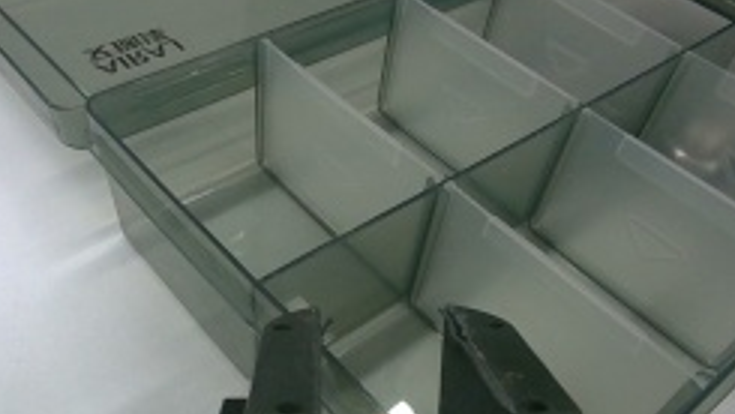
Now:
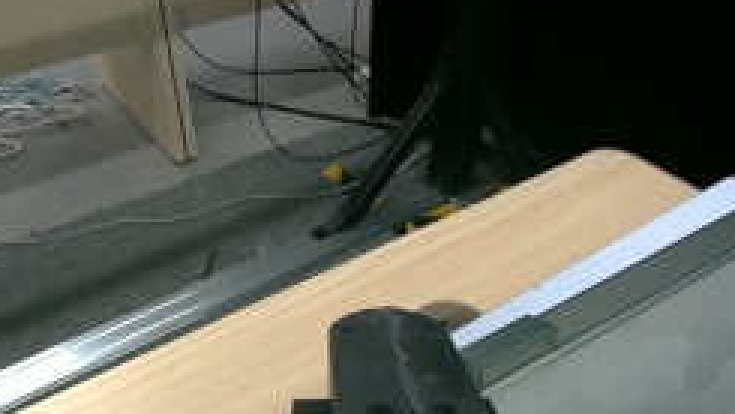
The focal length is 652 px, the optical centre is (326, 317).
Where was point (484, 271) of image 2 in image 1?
out of view
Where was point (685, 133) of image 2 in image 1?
out of view
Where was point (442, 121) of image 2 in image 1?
out of view
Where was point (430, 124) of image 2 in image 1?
out of view
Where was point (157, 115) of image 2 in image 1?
out of view
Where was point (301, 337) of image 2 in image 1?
out of view
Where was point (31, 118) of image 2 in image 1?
out of view
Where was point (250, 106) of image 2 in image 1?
out of view
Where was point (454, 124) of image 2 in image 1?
out of view
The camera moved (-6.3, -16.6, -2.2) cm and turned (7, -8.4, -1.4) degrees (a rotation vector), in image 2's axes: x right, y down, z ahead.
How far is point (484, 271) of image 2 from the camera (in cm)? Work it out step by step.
Match in image 1: out of view, so can't triangulate
Estimated depth ≈ 41.9 cm
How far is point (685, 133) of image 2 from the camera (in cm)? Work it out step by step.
Match in image 1: out of view, so can't triangulate
Estimated depth ≈ 100.3 cm
